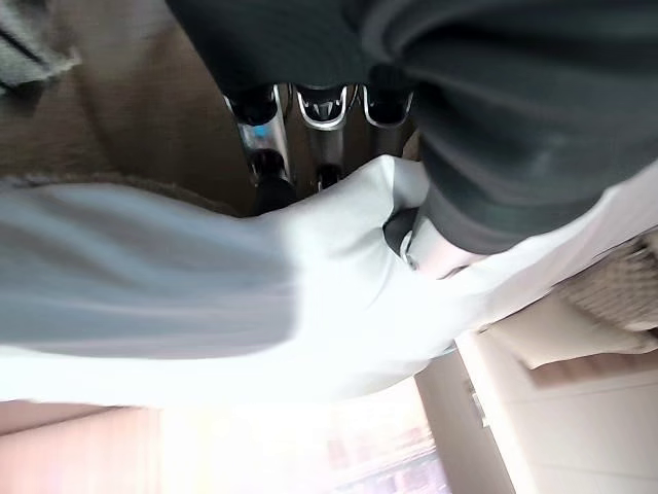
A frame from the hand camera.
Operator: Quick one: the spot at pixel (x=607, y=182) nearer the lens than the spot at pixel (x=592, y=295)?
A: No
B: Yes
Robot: B
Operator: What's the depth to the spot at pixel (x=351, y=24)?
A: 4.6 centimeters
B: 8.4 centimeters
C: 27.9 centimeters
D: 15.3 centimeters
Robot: B
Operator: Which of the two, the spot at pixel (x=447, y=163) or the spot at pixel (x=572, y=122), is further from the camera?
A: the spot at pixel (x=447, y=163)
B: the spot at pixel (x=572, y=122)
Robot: A
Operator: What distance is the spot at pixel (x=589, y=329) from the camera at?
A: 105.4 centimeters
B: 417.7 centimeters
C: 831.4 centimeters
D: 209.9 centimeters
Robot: A
